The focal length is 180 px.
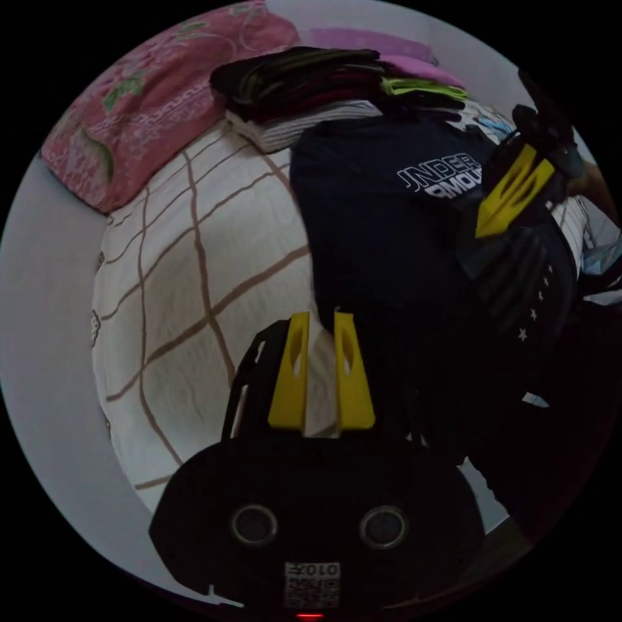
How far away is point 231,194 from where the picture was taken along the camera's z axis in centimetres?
28.8

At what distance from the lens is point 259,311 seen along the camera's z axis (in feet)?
0.745

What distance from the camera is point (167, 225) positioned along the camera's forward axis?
1.043 feet

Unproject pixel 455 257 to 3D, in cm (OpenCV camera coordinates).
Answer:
(18.7, -7.9, 18.9)

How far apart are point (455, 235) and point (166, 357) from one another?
0.481 m

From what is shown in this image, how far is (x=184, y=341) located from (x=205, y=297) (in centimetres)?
7.7

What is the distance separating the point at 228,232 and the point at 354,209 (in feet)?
0.667

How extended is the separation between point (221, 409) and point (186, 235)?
1.061ft

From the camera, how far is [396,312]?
0.191 metres

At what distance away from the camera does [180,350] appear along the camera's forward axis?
0.236 meters

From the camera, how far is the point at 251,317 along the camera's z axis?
0.227 metres

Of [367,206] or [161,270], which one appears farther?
[161,270]

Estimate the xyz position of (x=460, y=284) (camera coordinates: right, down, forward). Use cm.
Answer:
(18.5, -4.2, 18.3)

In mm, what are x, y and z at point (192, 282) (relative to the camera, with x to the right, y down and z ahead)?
(-199, -58, 257)

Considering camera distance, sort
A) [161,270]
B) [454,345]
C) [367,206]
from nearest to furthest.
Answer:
[454,345], [367,206], [161,270]

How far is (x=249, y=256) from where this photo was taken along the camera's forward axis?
0.248 meters

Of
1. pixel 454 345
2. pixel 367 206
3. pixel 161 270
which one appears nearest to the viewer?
pixel 454 345

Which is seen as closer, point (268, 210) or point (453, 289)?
point (453, 289)

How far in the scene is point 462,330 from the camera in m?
0.173

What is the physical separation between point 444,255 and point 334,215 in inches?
6.24

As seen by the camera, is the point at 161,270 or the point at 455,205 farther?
the point at 161,270

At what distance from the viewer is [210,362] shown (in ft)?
0.738

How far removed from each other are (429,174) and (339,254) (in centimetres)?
24.2
